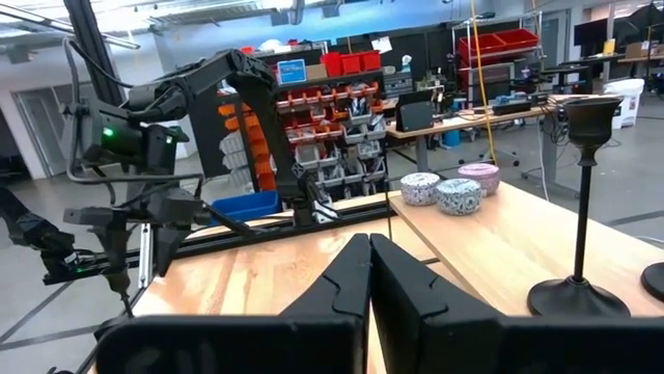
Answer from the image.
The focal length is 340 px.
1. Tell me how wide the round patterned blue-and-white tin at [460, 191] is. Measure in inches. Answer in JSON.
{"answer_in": 2.4}
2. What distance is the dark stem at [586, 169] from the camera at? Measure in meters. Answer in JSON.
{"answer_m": 0.238}
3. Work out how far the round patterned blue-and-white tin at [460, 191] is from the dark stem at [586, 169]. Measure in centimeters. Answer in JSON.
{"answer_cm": 22.7}
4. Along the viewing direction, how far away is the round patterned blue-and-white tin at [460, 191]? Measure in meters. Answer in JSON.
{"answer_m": 0.464}
